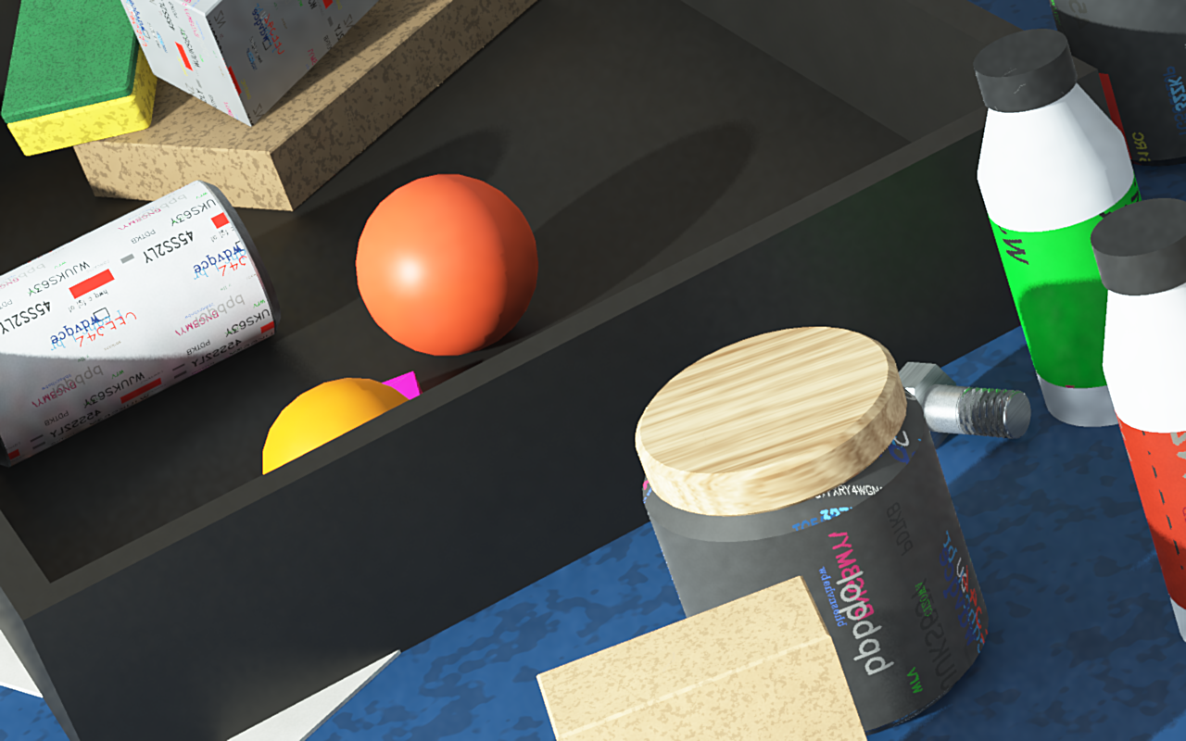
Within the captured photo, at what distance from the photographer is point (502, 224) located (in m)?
1.318

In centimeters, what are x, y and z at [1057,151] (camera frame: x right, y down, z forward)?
(14.4, -6.8, 113.1)

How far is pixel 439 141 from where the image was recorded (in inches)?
59.69

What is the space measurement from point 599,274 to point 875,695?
34.5cm

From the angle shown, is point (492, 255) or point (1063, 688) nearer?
point (1063, 688)

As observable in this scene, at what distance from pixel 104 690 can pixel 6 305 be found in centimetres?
24.9

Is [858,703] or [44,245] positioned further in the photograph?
[44,245]

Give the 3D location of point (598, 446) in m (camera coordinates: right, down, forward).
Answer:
(0.002, 0.025, 1.195)

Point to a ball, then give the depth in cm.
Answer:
(447, 265), 130.7 cm

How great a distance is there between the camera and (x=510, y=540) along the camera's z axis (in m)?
1.194

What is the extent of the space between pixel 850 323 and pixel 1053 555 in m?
0.133

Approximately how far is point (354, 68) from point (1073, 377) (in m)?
0.465

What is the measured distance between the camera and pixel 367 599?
1.180 metres

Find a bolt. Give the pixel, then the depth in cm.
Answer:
[965,405], 117.7 cm

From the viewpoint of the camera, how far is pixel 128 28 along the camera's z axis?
1.556 metres

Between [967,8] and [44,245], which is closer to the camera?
[967,8]

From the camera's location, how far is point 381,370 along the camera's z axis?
1358mm

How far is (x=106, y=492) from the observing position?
134.5 centimetres

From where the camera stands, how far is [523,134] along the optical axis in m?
1.496
